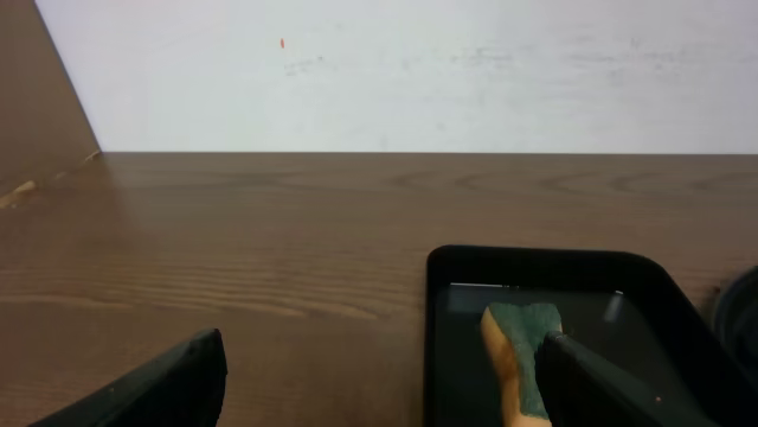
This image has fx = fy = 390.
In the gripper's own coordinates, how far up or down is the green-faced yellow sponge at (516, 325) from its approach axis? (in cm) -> The gripper's vertical error to the green-faced yellow sponge at (516, 325), expressed in its own frame, is 11.6 centimeters down.
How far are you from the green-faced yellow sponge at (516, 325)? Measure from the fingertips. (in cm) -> The distance from the fingertips to the green-faced yellow sponge at (516, 325) is 20.2 centimeters.
